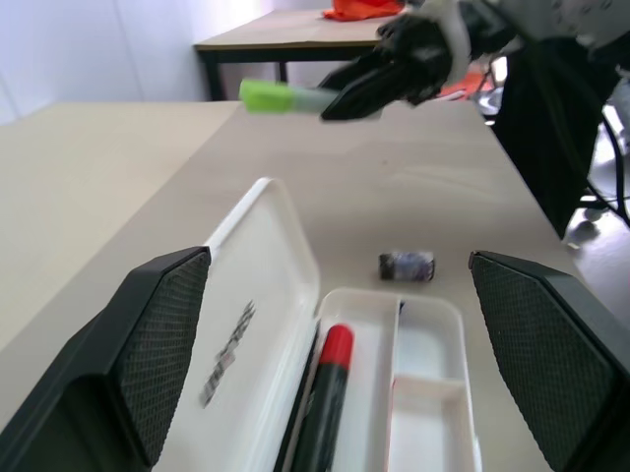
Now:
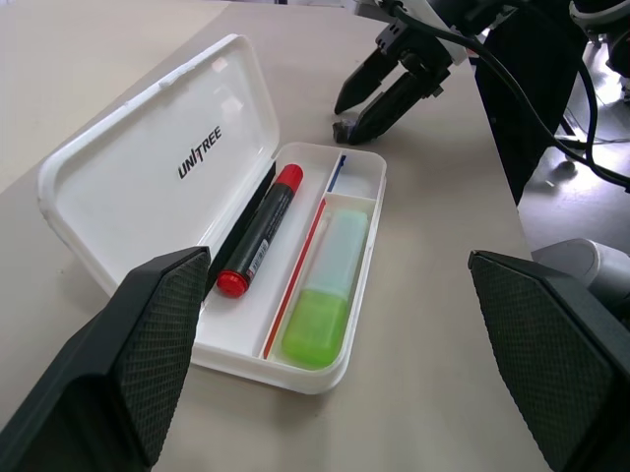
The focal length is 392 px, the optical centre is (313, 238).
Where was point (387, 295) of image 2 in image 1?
out of view
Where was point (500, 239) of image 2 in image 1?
hidden
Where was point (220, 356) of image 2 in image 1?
out of view
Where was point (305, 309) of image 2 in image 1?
out of view
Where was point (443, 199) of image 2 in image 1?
hidden
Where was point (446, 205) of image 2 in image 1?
hidden
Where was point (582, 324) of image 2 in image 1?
on the gripper
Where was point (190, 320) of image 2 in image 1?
on the gripper
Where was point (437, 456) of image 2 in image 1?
out of view
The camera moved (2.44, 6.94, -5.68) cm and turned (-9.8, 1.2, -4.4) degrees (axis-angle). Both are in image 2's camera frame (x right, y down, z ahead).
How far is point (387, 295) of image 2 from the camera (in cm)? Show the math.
In image 1: out of view, so can't triangulate
Depth ≈ 21.7 cm
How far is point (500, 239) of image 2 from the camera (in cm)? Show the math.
In image 1: hidden, so can't triangulate
Depth ≈ 25.3 cm
